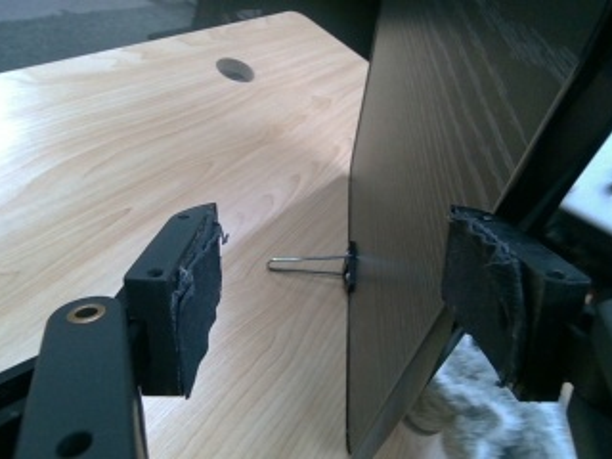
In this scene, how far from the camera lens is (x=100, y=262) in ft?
0.95

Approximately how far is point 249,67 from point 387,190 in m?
0.35

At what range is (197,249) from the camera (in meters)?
0.09

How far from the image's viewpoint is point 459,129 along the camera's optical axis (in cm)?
14.2

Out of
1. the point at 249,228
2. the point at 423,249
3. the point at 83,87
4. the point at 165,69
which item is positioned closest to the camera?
the point at 423,249

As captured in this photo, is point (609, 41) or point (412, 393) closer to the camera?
point (609, 41)

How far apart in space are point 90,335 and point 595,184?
16.9cm

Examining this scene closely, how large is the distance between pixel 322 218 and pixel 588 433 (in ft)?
1.13

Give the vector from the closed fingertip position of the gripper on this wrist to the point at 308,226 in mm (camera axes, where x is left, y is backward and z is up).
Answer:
(3, -281, 5)

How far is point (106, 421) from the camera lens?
0.05 metres

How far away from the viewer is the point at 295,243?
1.225 ft

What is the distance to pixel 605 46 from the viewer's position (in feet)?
0.24

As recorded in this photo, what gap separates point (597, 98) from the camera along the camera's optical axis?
0.07 meters

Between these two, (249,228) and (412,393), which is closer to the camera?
(412,393)

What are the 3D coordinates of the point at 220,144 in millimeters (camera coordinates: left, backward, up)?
(86, -417, 86)

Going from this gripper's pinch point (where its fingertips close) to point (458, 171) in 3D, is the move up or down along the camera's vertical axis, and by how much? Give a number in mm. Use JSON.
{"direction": "up", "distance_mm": 21}

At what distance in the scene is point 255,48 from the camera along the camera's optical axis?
1.840 feet

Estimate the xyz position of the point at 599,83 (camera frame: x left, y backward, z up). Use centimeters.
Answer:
(-5.1, -7.3, 2.5)

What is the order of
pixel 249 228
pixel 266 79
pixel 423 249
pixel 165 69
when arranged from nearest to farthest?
pixel 423 249, pixel 249 228, pixel 165 69, pixel 266 79

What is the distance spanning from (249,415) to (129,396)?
0.780 feet

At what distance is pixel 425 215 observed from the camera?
178 mm

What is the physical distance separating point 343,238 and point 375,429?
206 millimetres

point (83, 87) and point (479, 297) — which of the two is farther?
point (83, 87)

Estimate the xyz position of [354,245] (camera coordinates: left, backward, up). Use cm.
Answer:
(-4.1, -35.6, -1.4)

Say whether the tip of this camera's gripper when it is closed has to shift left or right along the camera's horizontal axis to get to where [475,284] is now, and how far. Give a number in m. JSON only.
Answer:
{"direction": "right", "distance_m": 0.031}

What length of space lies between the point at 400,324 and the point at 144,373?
0.14m

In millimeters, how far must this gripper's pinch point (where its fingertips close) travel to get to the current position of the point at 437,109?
99
